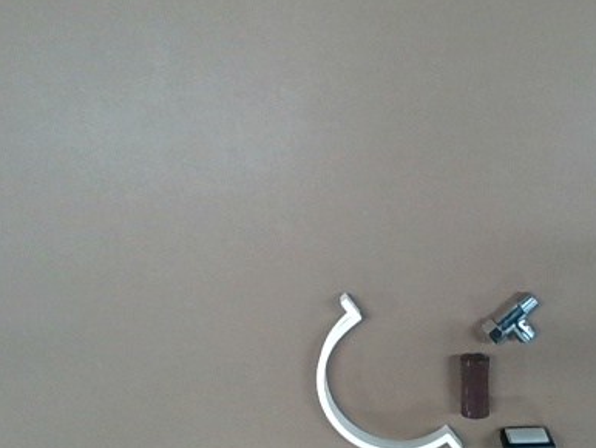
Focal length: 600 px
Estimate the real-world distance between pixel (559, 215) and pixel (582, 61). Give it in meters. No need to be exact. 0.15
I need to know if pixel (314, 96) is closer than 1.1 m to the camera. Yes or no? yes
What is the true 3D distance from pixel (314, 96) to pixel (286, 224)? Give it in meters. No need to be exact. 0.13
